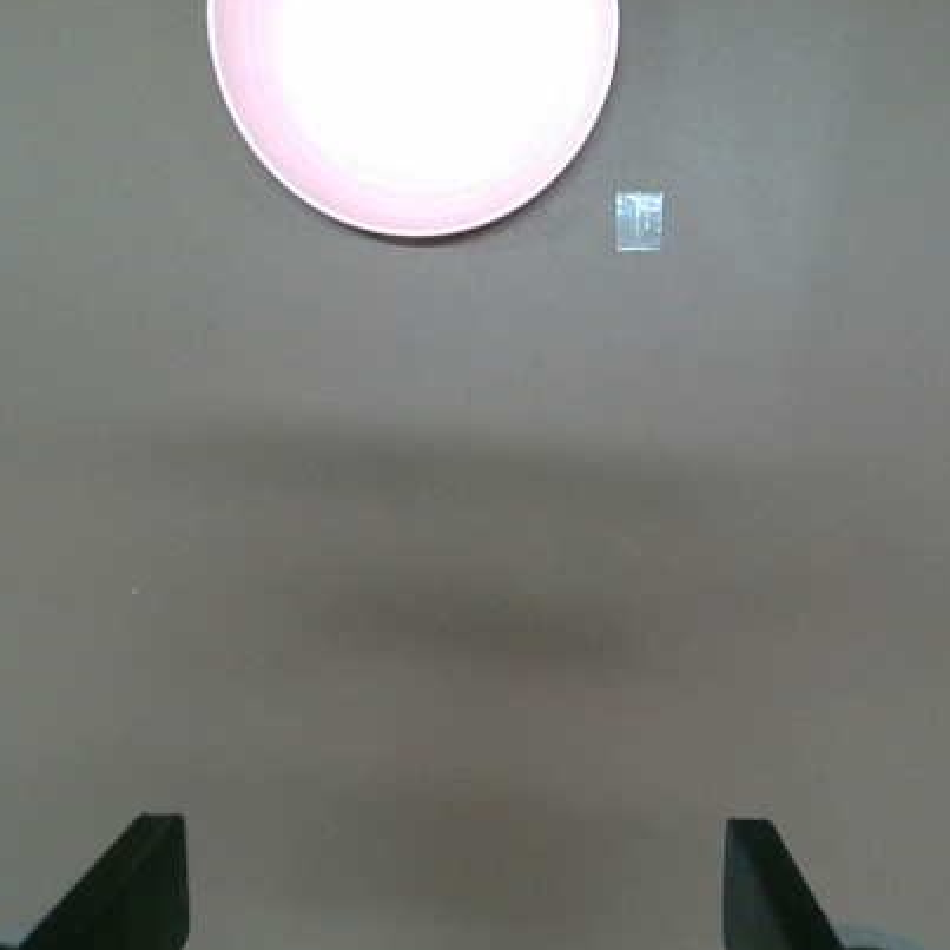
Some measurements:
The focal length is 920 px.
What left/right and up/down correction puts the pink plate near (413, 60) dead ahead of the jaws? Tell me briefly.
You'd go 1.7 inches left and 9.9 inches up.
How far must the jaws travel forward to reach the level of the pink plate near (413, 60)? Tell me briefly.
12.4 inches from the fingertips.
